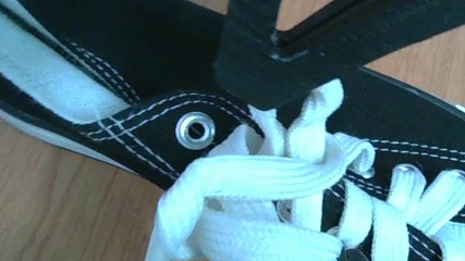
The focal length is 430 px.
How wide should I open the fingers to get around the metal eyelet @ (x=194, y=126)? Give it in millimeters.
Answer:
The real width of the metal eyelet @ (x=194, y=126) is roughly 10 mm.
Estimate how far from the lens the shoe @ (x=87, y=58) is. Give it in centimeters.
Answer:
In this image, the depth of the shoe @ (x=87, y=58) is roughly 13.3 cm.
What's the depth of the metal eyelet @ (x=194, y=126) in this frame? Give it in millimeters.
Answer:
The depth of the metal eyelet @ (x=194, y=126) is 114 mm.
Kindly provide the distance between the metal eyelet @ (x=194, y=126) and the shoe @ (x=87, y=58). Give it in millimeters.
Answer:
From the metal eyelet @ (x=194, y=126) to the shoe @ (x=87, y=58) it is 47 mm.
